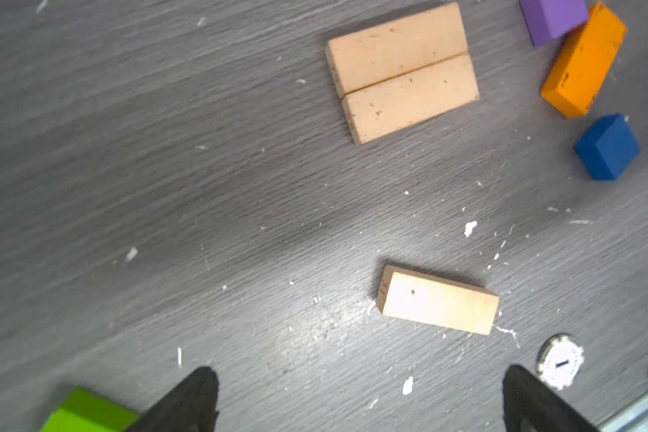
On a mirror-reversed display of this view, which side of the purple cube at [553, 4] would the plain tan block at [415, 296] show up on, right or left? right
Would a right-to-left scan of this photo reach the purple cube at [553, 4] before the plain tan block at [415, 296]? yes
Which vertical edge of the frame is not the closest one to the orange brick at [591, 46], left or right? left
